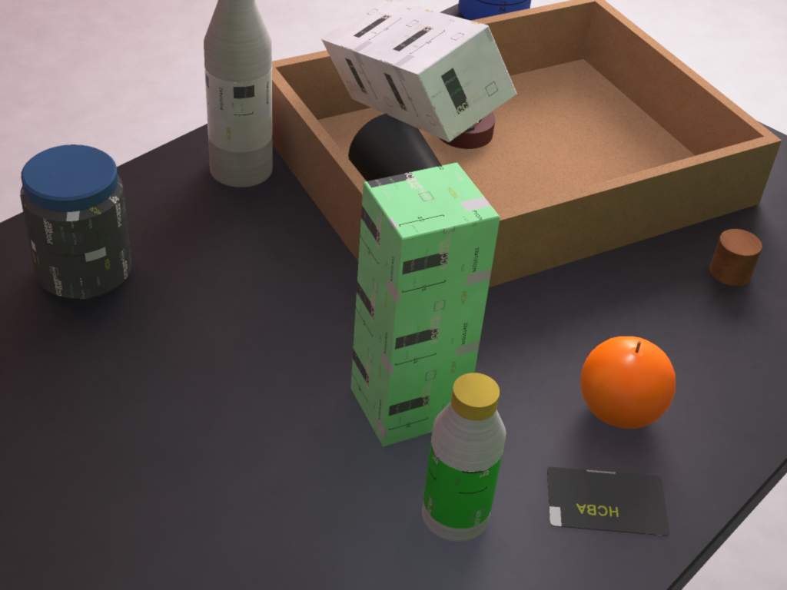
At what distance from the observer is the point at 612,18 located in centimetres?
123.8

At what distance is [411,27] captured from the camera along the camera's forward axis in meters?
1.018

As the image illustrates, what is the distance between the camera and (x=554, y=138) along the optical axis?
118.3 centimetres

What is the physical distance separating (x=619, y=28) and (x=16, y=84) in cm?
153.8

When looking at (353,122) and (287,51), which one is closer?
(353,122)

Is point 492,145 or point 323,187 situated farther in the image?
point 492,145

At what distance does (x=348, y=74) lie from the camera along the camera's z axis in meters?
1.088

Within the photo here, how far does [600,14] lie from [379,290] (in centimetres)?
59.9

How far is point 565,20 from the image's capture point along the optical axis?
1.254 meters

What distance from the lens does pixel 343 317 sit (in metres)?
0.970

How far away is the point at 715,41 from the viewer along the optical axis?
270.6 centimetres

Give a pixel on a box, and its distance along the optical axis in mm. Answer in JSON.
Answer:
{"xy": [421, 67], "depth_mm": 940}

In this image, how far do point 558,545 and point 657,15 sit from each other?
2.207 m

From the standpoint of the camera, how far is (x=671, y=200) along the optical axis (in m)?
1.057

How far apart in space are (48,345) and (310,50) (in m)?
1.735

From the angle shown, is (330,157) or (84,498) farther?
(330,157)

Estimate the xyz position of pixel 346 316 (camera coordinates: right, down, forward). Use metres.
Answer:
(-0.040, 0.018, 0.971)

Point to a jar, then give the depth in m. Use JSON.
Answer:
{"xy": [76, 221], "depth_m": 0.904}

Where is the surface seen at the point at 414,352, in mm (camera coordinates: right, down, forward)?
(15, 40, 810)
